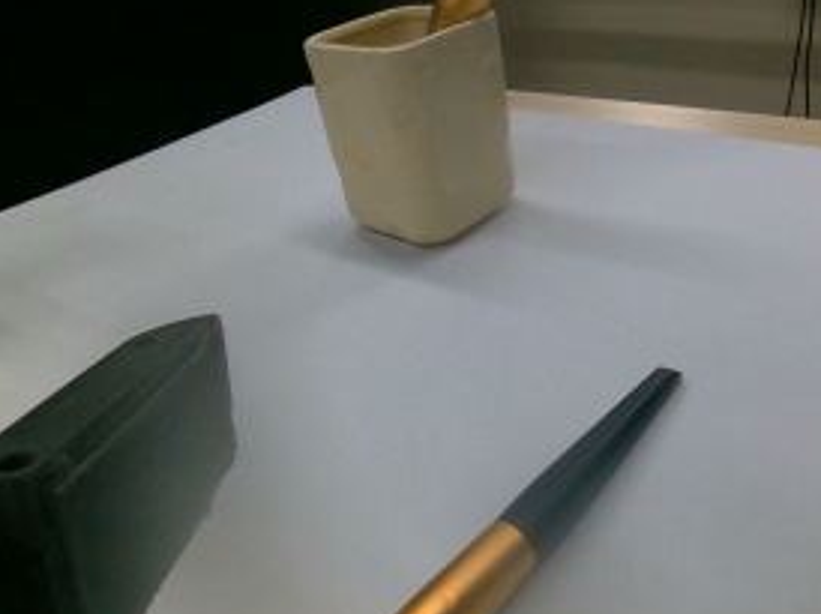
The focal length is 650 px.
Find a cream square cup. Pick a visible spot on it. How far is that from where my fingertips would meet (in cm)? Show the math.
Where the fingertips would meet: at (532, 333), depth ≈ 11.2 cm
Cream square cup: at (409, 88), depth ≈ 30.3 cm
Forward = object depth - fingertip depth = 30.3 - 11.2 = 19.1 cm
Right of the fingertips ≈ -4.3 cm
Down from the fingertips ≈ -10.3 cm
Distance = sqrt(forward^2 + right^2 + down^2) = sqrt(19.1^2 + (-4.3)^2 + (-10.3)^2) = 22.1 cm
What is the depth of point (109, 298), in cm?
35.8
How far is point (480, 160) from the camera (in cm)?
34.6
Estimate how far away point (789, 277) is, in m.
0.290
